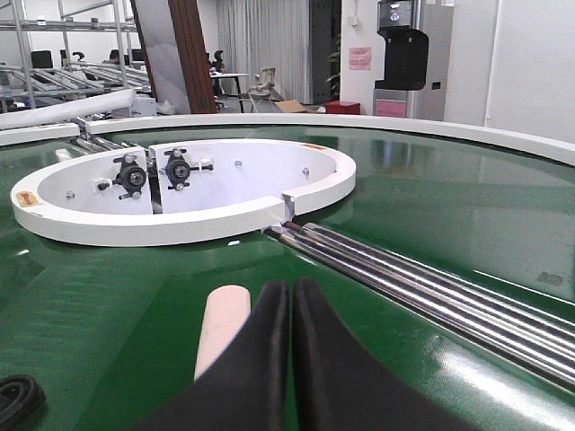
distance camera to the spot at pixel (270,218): 66.6 cm.
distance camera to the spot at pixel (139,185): 104.8 cm.
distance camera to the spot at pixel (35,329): 44.2 cm.
